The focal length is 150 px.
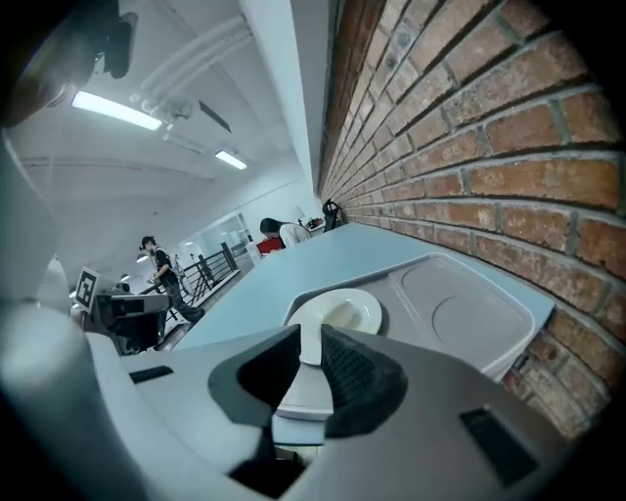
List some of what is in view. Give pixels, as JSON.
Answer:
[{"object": "brick wall", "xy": [469, 128]}]

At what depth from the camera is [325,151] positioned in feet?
3.746

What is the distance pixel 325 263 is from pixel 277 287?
7.50 inches

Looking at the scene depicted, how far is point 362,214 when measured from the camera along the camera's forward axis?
0.902 m

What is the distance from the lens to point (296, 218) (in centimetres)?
196.5

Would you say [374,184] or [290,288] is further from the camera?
[374,184]

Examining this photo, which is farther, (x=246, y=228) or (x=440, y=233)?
(x=246, y=228)

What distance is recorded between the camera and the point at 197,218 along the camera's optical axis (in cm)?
404.8

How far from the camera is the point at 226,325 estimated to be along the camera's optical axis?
0.364 m

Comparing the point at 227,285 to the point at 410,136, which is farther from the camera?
the point at 227,285

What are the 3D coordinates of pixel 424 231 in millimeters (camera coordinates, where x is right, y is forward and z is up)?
(320, 358, 63)

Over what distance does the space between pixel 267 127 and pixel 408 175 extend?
3399 mm

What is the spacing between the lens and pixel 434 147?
8.22 inches

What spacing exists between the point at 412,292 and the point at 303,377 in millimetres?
195

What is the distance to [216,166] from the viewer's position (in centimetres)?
301.0

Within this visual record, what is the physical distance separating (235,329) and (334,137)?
107.5cm

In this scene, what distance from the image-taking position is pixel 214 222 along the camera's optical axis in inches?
165.04

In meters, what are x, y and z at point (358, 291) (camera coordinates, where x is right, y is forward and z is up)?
(0.086, 0.262, -0.070)
